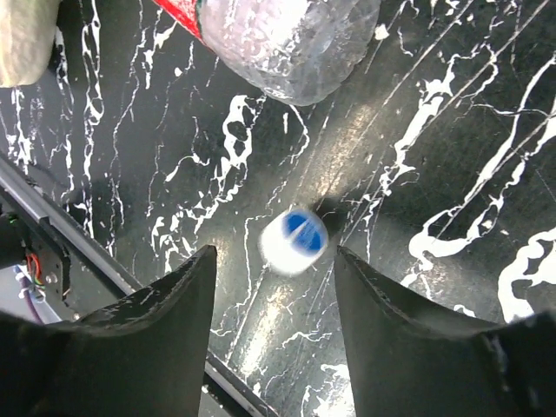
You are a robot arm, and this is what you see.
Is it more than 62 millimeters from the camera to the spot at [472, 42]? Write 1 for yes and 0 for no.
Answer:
1
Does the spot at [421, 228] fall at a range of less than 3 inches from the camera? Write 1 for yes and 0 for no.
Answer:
0
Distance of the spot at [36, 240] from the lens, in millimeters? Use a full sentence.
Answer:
Seen from the camera, the spot at [36, 240] lies at a depth of 400 millimeters.
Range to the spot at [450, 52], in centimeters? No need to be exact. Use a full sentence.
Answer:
The depth of the spot at [450, 52] is 14 centimeters.
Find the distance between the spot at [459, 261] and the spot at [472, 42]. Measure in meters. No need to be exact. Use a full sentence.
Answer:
distance from the spot at [459, 261] to the spot at [472, 42] is roughly 0.09 meters
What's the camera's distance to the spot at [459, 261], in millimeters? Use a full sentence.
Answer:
The range from the camera to the spot at [459, 261] is 157 millimeters.
